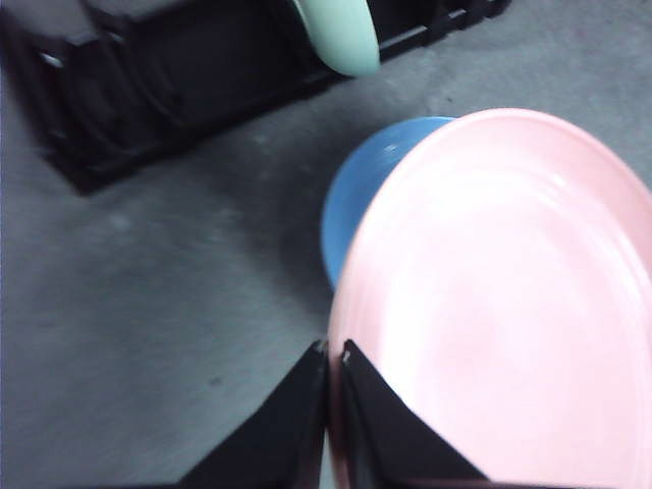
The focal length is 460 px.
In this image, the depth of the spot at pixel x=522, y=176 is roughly 17.4 cm.
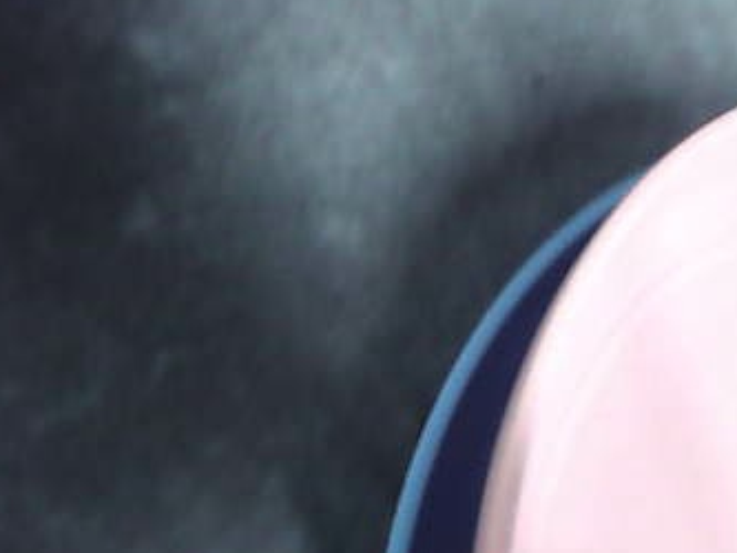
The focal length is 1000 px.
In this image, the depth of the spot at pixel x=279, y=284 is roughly 18.5 cm.
